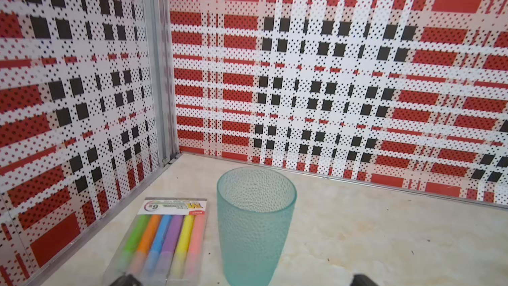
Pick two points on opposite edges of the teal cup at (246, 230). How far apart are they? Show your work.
Physical size ≈ 6.7 cm
Opposite edges: (218, 230), (288, 230)
Size in pixels = 288 − 218 = 70 px
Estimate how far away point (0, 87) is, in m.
0.241
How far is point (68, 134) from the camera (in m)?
0.326
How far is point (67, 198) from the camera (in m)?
0.340
